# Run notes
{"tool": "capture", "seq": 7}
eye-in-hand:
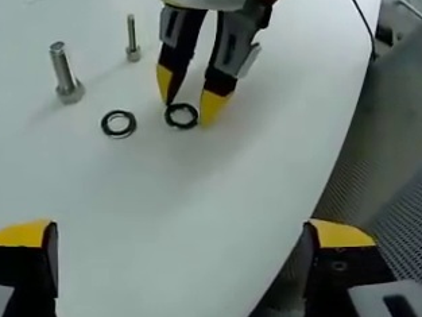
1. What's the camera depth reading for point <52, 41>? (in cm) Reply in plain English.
In this image, the depth of point <52, 41> is roughly 33.3 cm.
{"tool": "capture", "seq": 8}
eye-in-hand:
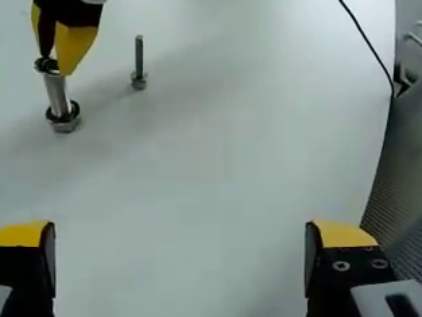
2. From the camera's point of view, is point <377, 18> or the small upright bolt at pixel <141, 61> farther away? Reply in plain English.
Between the small upright bolt at pixel <141, 61> and point <377, 18>, the one lying at greater depth is point <377, 18>.
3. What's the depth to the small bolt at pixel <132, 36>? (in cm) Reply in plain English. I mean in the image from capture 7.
By my estimate, the small bolt at pixel <132, 36> is 29.7 cm from the camera.
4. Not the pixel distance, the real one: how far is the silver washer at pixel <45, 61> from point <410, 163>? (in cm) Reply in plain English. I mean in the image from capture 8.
From the silver washer at pixel <45, 61> to point <410, 163> it is 38.4 cm.
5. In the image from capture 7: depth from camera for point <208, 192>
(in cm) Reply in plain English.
The camera depth at point <208, 192> is 23.8 cm.
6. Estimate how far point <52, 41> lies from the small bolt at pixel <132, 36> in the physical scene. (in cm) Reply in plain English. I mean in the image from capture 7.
The direct distance between the small bolt at pixel <132, 36> and point <52, 41> works out to 14.2 cm.
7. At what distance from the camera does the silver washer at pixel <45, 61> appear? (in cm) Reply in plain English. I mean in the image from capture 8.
Looking through the camera, the silver washer at pixel <45, 61> is about 19.3 cm away.
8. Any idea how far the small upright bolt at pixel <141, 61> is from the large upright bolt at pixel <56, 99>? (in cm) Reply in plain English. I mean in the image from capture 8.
distance from the small upright bolt at pixel <141, 61> to the large upright bolt at pixel <56, 99> is roughly 9.9 cm
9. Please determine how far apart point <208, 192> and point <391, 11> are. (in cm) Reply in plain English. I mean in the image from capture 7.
The actual distance between point <208, 192> and point <391, 11> is close to 161.9 cm.
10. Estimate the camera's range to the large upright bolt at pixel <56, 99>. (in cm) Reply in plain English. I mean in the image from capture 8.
The z-distance from the camera to the large upright bolt at pixel <56, 99> is 21.3 cm.
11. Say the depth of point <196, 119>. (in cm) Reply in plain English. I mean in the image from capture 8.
Point <196, 119> is at a depth of 27.6 cm.
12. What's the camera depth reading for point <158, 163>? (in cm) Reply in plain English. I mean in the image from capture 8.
The distance from the camera to point <158, 163> comes out to 23.4 cm.
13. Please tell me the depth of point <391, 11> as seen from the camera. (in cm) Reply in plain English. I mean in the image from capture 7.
From where the picture was taken, point <391, 11> is about 120.6 cm away.
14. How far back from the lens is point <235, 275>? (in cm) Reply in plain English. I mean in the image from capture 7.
Measured from the camera, point <235, 275> is 20.1 cm away.
